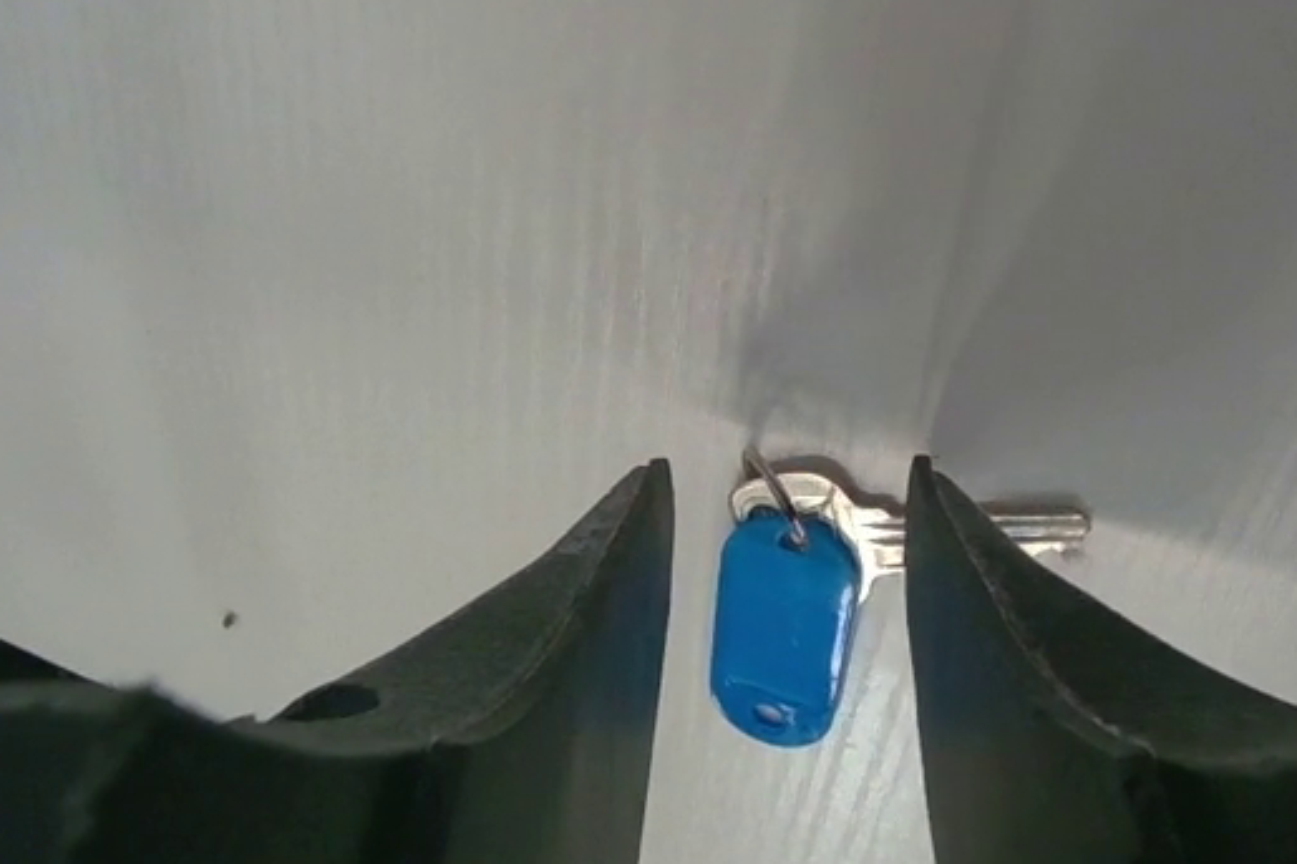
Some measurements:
(1) Shifting my gaze from the blue tag seen at column 784, row 595 to the silver key seen at column 1051, row 527 in this shot, do my eyes move right or left?
A. right
B. left
Solution: A
(2) Moving a pointer rightward across the image, is the silver key seen at column 1051, row 527 reached after the blue tag seen at column 784, row 595?
A. yes
B. no
Solution: A
